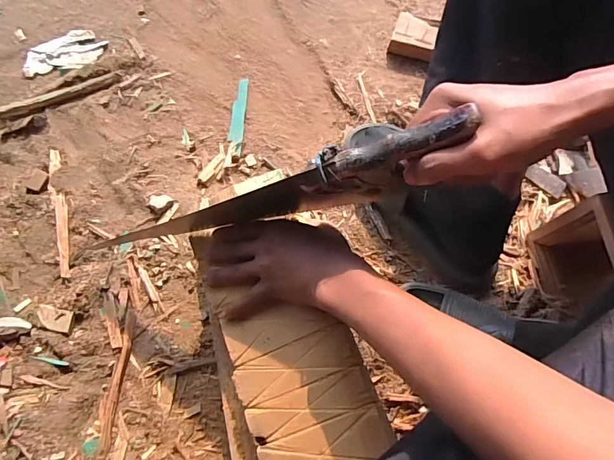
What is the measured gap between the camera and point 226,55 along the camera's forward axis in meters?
0.662

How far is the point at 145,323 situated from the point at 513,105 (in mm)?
483

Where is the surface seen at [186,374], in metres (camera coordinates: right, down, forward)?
(-0.150, 0.179, 0.520)

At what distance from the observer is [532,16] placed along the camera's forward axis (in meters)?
0.345

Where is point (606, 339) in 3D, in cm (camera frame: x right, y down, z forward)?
(19.7, 7.2, 27.6)

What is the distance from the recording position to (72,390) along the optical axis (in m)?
0.514

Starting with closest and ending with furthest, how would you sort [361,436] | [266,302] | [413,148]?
[413,148] → [361,436] → [266,302]

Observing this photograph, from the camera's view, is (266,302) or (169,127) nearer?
(266,302)

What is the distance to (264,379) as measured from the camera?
1.332ft

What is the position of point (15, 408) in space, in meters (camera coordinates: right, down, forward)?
(-0.346, 0.213, 0.498)

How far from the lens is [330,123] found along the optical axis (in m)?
0.629

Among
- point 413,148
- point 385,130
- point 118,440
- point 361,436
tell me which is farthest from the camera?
point 385,130

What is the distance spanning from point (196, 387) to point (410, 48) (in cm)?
57.5

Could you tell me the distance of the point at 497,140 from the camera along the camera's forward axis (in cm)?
25.2

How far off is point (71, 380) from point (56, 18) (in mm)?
561

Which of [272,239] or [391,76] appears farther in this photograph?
[391,76]

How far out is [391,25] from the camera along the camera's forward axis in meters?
0.679

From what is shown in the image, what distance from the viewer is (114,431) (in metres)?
0.502

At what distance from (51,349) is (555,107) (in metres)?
0.592

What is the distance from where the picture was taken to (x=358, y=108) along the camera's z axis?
631 mm

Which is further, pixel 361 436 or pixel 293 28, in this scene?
pixel 293 28

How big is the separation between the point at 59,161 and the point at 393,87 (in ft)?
1.666

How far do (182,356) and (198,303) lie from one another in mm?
68
